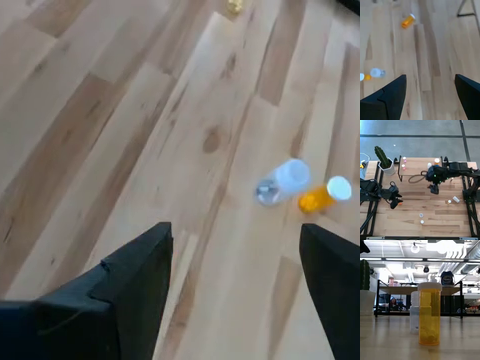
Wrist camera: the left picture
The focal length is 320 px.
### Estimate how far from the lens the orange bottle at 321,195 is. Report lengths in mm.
Maybe 342 millimetres.

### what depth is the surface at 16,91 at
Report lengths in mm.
Depth: 330 millimetres.

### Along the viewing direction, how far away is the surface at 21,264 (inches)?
The camera is 10.9 inches from the surface at 21,264.

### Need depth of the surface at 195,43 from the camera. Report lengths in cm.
It's 42.3 centimetres away.

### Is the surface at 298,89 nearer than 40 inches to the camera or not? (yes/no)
yes

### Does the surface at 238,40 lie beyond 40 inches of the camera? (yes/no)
no

